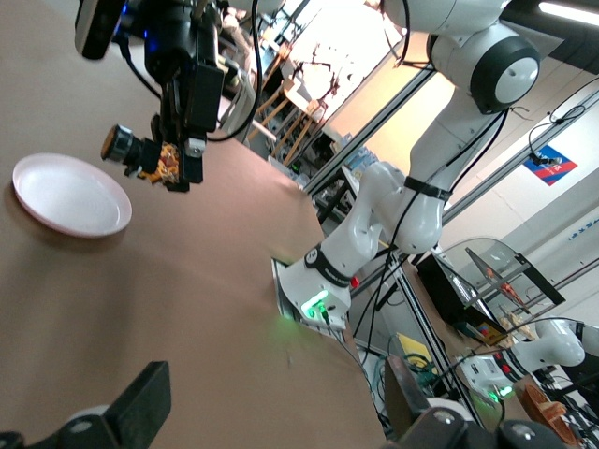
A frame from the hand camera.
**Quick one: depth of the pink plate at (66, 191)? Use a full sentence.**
The depth of the pink plate at (66, 191) is 25.5 inches.

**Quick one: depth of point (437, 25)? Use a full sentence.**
The depth of point (437, 25) is 21.8 inches.

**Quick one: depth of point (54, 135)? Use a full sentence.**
The depth of point (54, 135) is 29.4 inches.

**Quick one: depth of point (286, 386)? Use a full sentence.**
The depth of point (286, 386) is 28.3 inches.

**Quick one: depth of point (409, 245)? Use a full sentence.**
The depth of point (409, 245) is 31.5 inches.

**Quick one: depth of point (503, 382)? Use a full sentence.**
The depth of point (503, 382) is 57.3 inches.

